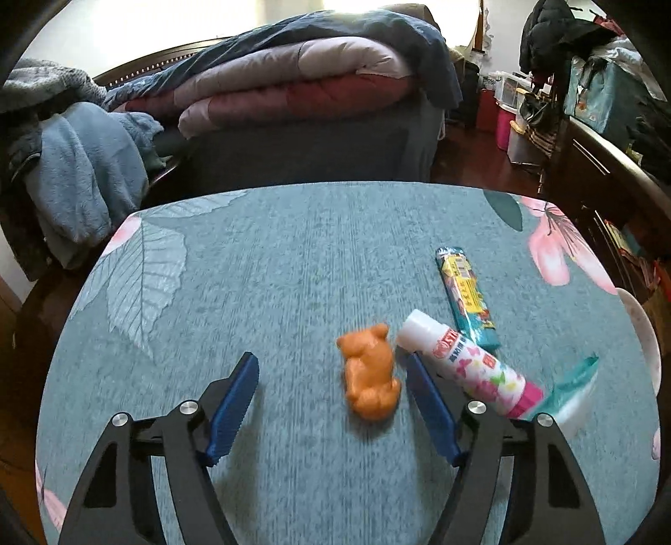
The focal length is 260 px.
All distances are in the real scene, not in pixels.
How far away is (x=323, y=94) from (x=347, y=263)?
356 millimetres

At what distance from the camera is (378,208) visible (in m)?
0.218

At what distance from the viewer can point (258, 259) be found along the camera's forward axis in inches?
7.19

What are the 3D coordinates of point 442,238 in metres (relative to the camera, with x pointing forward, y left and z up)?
(0.191, -0.085, 0.028)

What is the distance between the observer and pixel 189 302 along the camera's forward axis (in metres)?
0.159

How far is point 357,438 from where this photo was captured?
102 mm

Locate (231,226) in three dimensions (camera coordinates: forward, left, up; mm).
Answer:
(212, 92, 42)

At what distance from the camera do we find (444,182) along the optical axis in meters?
1.283

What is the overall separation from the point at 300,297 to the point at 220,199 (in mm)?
163

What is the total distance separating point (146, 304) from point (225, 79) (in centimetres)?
51.1

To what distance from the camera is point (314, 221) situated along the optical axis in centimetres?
20.9

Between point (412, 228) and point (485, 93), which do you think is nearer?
point (412, 228)

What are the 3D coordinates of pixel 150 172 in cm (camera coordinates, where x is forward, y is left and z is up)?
(48.6, 45.9, 26.0)

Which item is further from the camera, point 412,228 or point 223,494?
point 412,228

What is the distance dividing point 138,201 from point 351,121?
0.466m

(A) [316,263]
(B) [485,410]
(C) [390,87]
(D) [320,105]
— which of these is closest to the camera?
(B) [485,410]

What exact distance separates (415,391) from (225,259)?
0.159 meters

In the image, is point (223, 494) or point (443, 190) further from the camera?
point (443, 190)

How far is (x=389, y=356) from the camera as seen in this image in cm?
10.8

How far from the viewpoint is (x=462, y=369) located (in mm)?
102

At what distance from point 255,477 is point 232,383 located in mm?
56

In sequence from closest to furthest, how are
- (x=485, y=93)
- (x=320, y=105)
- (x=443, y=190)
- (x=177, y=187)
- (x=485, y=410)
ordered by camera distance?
(x=485, y=410) → (x=443, y=190) → (x=320, y=105) → (x=177, y=187) → (x=485, y=93)

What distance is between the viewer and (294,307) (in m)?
0.154
